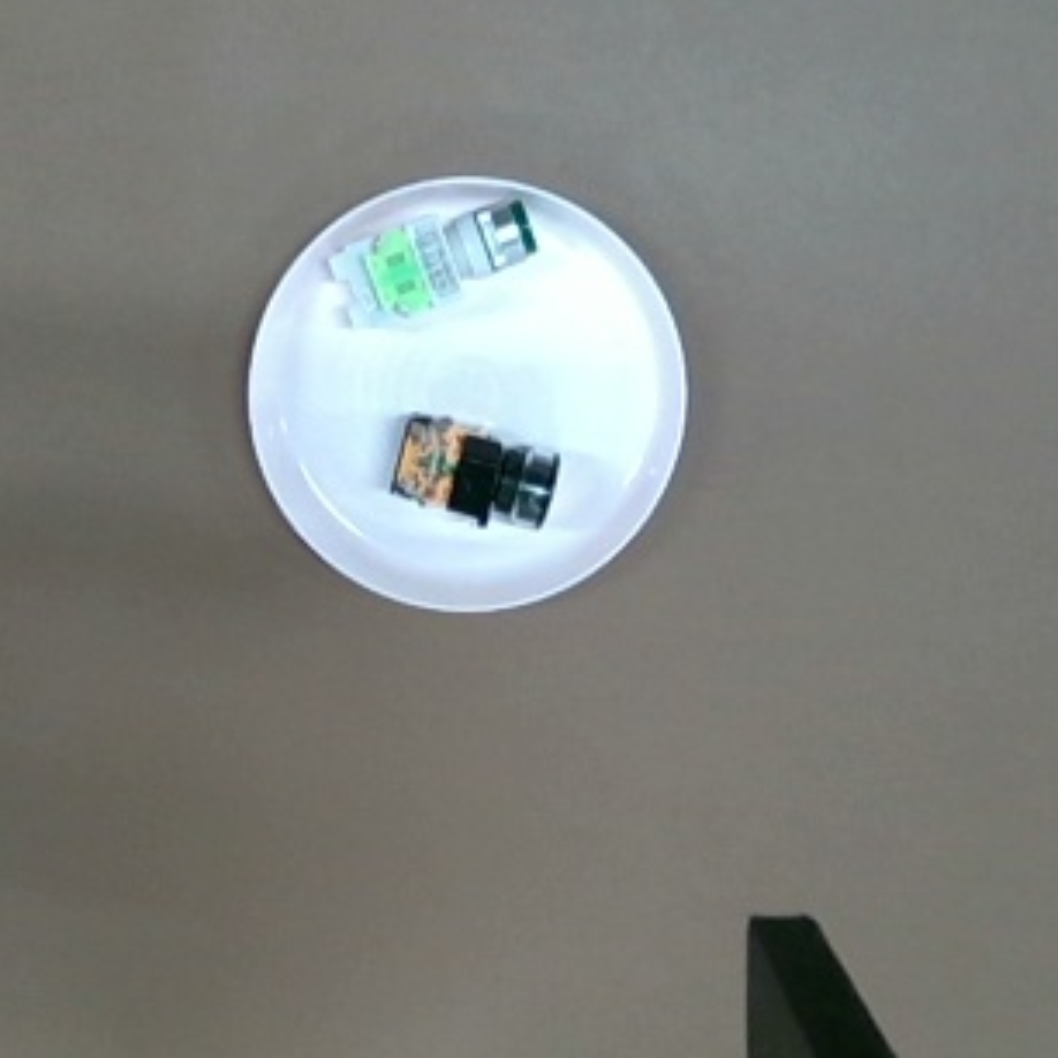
Edge to edge, how wide is the plate? Tell me briefly. The plate is roughly 7.3 inches across.
Could you estimate how far the plate is from the camera? Answer in a sentence. By my estimate, the plate is 22.6 inches from the camera.
